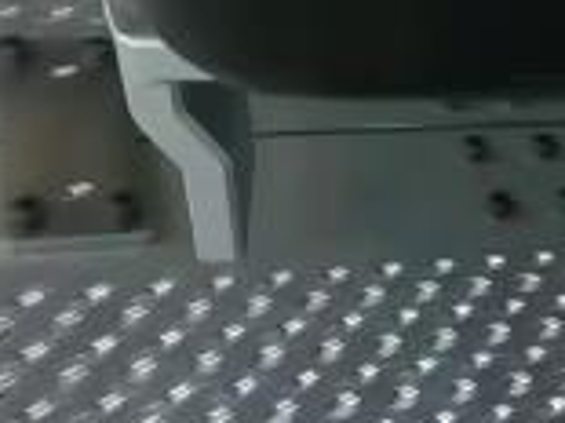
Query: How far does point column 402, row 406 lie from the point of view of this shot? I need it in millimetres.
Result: 351 mm
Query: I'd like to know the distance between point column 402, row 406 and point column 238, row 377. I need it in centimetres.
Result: 5.3 cm
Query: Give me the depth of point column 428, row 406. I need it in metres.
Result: 0.347 m
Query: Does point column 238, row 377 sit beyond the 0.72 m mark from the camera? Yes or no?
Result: no
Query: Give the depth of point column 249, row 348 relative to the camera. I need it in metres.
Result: 0.351 m
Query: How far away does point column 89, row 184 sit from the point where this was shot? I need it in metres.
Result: 0.380 m
